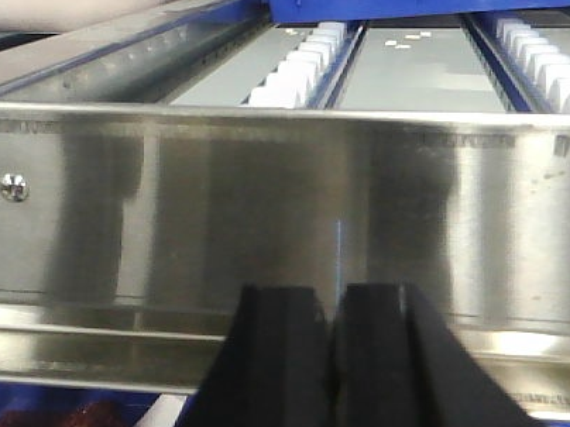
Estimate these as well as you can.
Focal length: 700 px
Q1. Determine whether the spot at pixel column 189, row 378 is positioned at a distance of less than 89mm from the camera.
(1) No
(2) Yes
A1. (1)

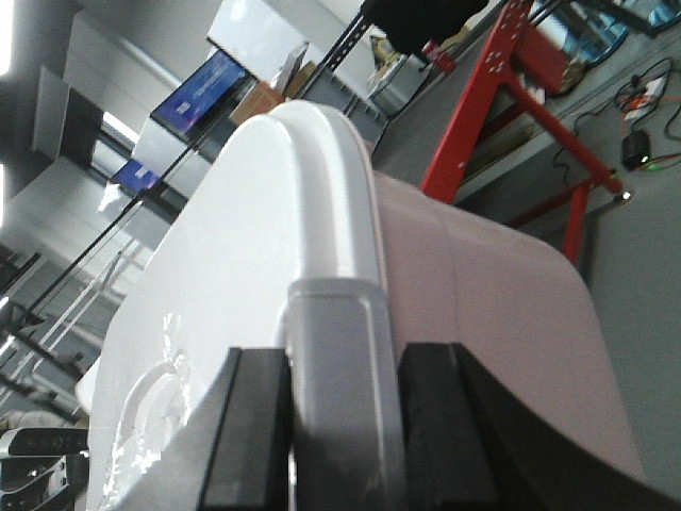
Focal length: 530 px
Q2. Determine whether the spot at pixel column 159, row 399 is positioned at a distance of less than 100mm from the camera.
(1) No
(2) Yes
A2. (1)

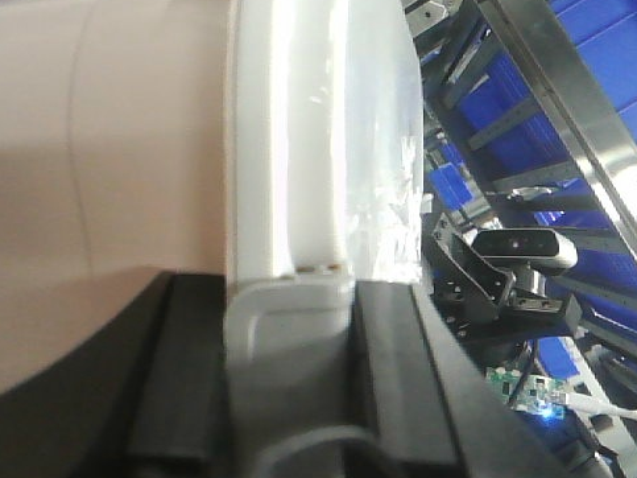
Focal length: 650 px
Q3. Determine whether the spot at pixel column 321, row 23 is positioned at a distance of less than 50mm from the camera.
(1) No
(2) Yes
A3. (1)

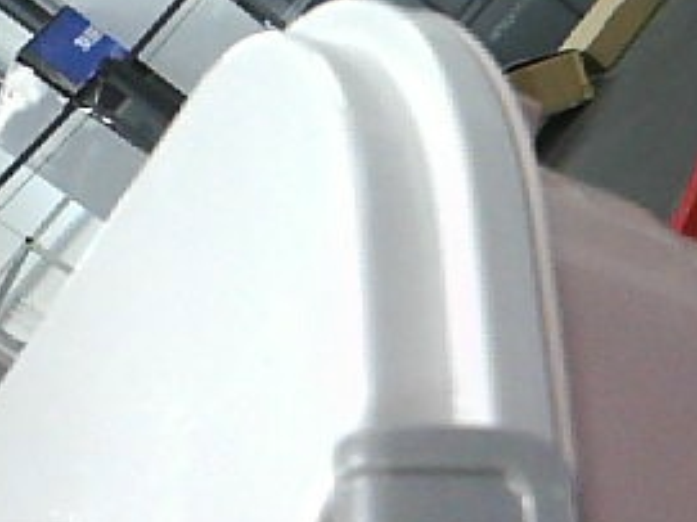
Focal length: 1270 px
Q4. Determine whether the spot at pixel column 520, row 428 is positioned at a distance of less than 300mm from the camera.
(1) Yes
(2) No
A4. (1)

